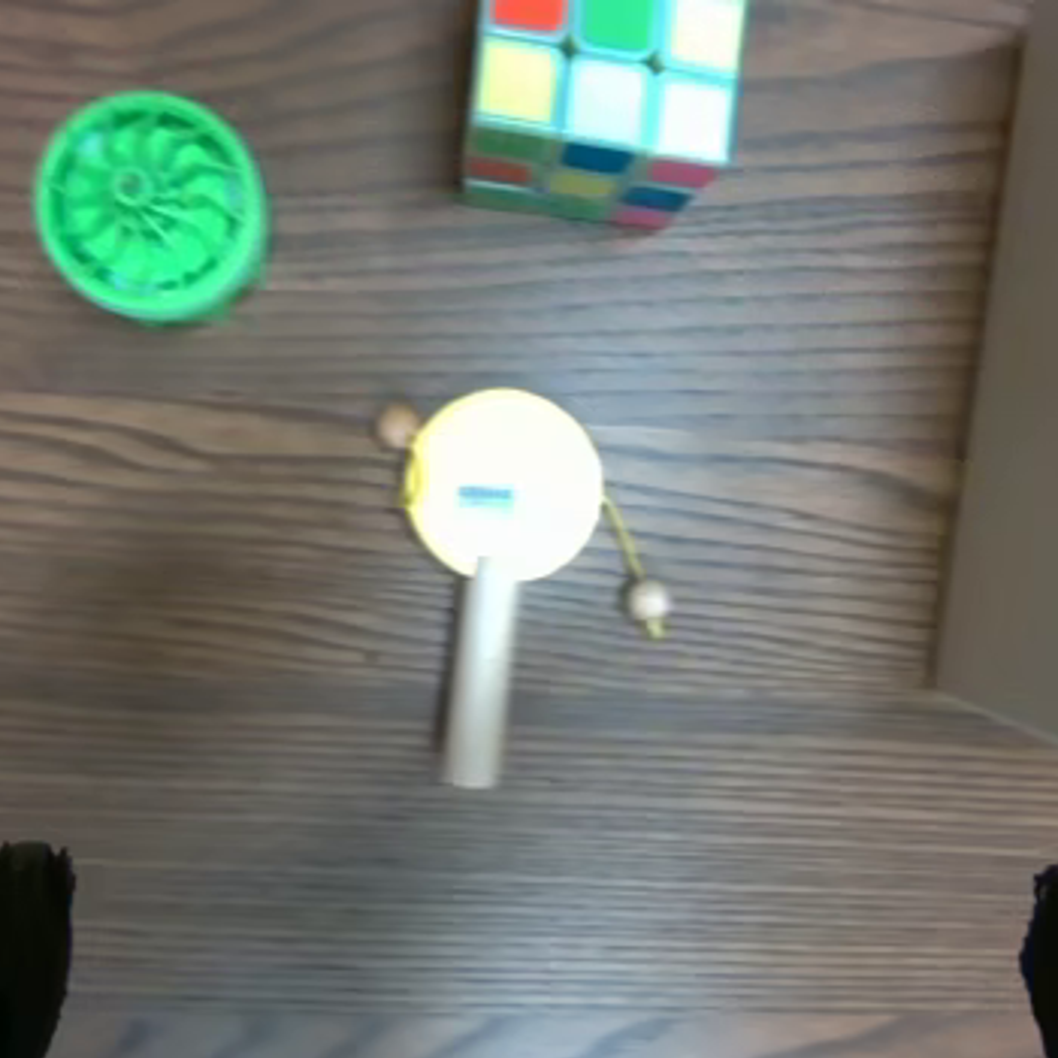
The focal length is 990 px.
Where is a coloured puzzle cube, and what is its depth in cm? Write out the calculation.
Position in the image: (606, 74)
Endpoints: (473, 92), (732, 118)
Apparent size = √((732 - 473)² + (118 - 92)²) = 260 px
Physical size ≈ 5.5 cm
Distance = focal length · physical size / apparent size = 990 · 5.5 / 260 = 20.9 cm
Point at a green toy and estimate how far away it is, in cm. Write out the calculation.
Position in the image: (149, 201)
Endpoints: (34, 207), (264, 207)
Apparent size = 264 - 34 = 230 px
Physical size ≈ 5.2 cm
Distance = focal length · physical size / apparent size = 990 · 5.2 / 230 = 22.4 cm
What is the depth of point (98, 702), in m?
0.252
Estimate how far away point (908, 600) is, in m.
0.281
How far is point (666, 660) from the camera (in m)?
0.272
